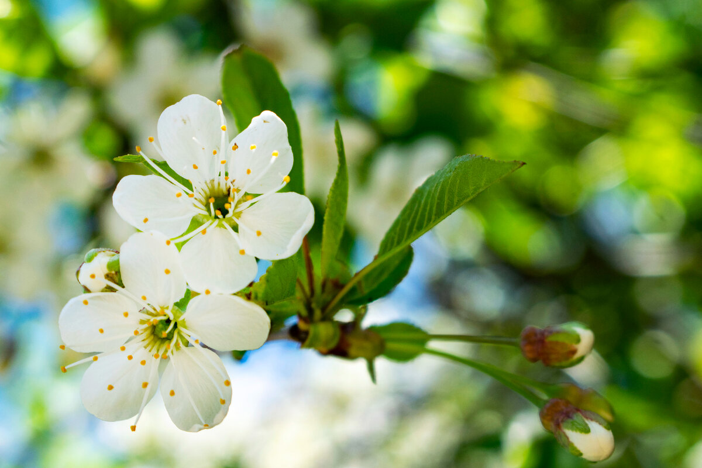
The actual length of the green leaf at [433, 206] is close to 3 cm.
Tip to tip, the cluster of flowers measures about 5 cm.
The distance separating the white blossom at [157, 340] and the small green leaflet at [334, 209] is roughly 3 cm.
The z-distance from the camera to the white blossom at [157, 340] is 10 cm.
